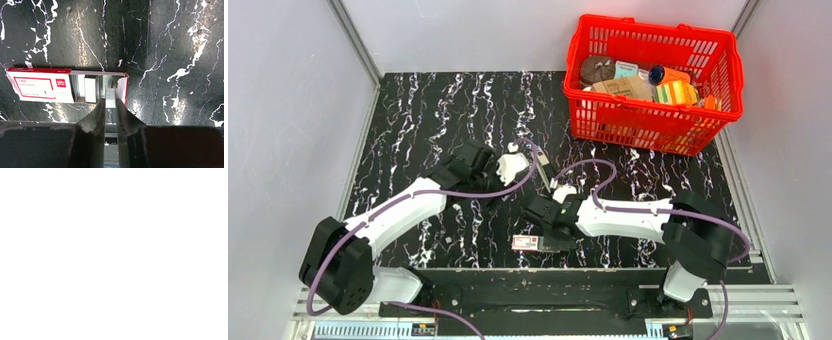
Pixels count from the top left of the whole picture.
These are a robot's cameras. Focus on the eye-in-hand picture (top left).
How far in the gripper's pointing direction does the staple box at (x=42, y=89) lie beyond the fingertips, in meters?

That'd be 0.013 m.

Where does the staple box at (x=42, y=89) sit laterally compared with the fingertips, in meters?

Close to 0.077 m left.

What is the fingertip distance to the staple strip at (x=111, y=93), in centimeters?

About 1.2 cm straight-line.

